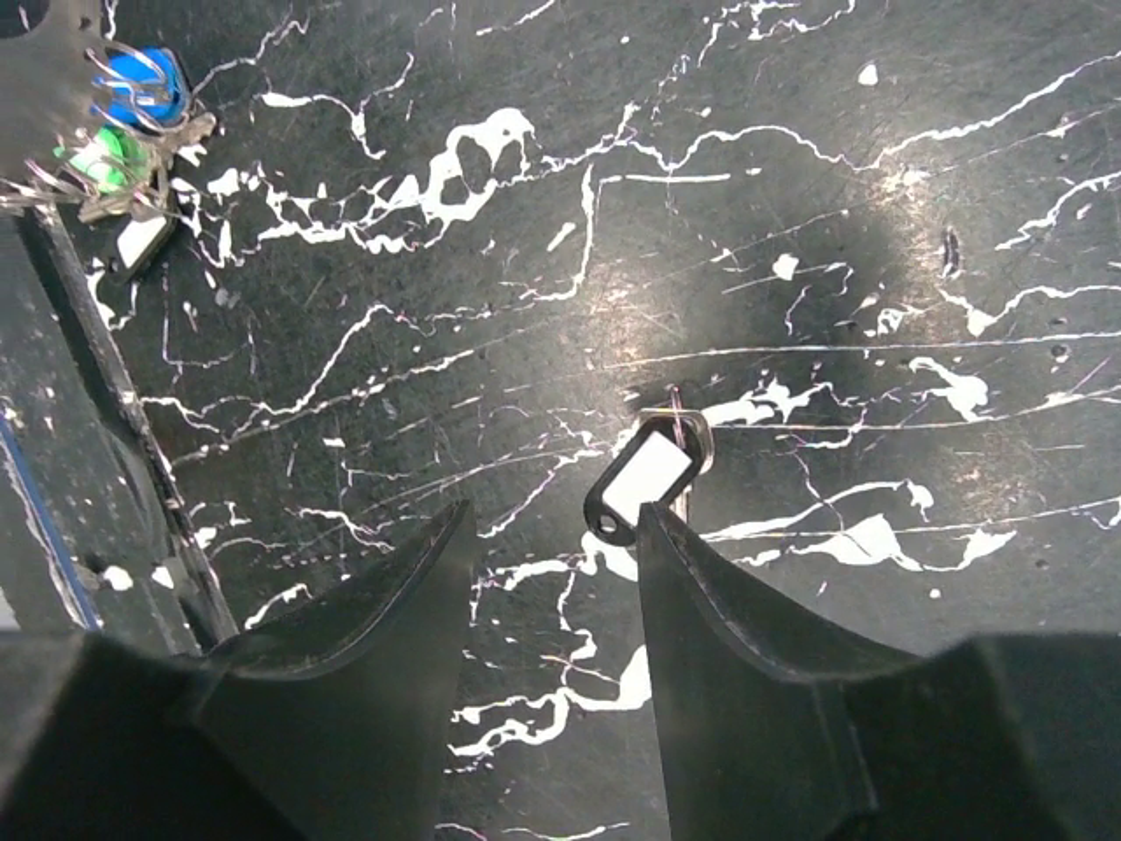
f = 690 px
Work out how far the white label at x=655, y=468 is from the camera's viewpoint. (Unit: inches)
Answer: 8.1 in from the camera.
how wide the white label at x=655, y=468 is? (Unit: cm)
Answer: Close to 1.4 cm.
